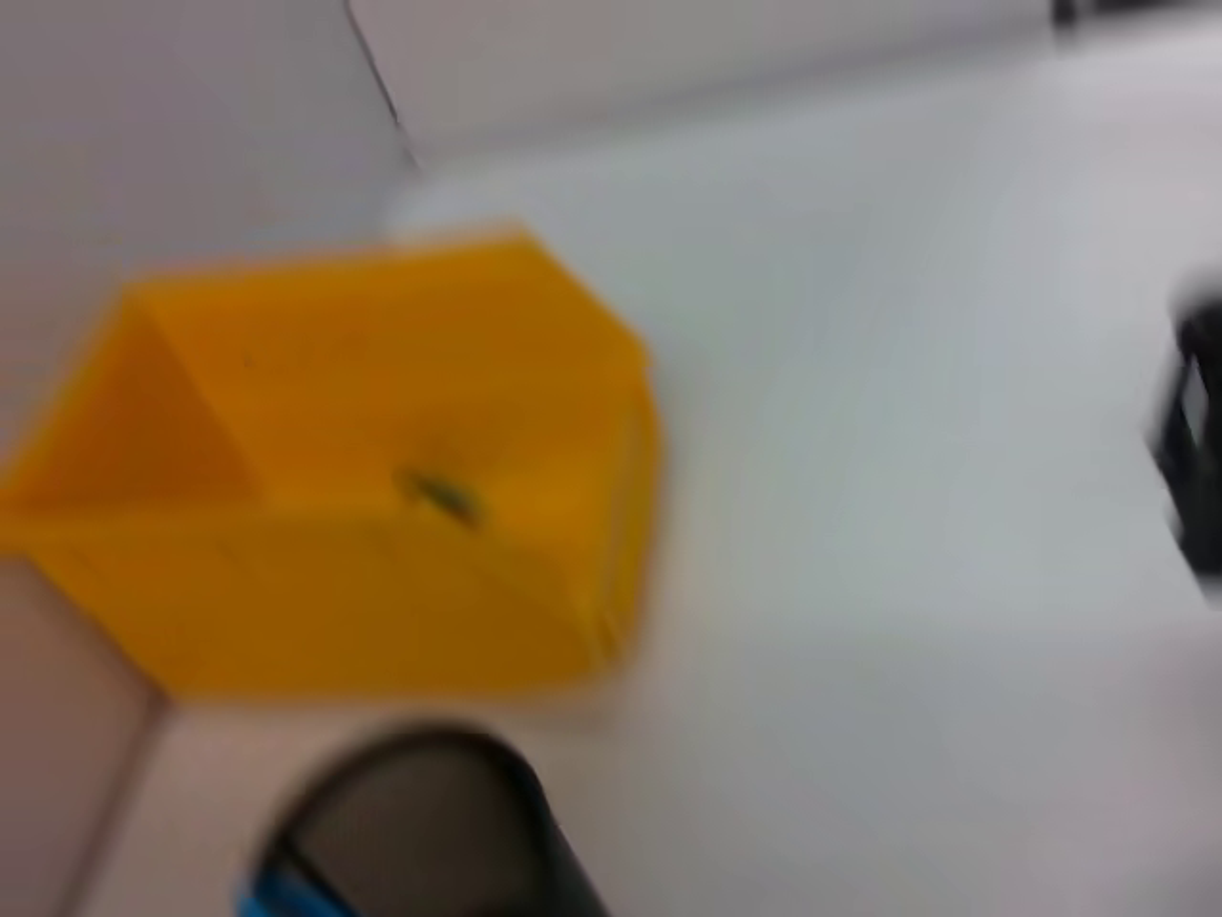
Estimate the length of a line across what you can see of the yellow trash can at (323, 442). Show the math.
Physical span ≈ 17.3 cm
Endpoints: (302, 263), (355, 696)
Span in pixels = √((355 - 302)² + (696 - 263)²) = 436 px
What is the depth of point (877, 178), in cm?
58.8
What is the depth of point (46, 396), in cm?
46.1
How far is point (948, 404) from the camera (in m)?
0.474
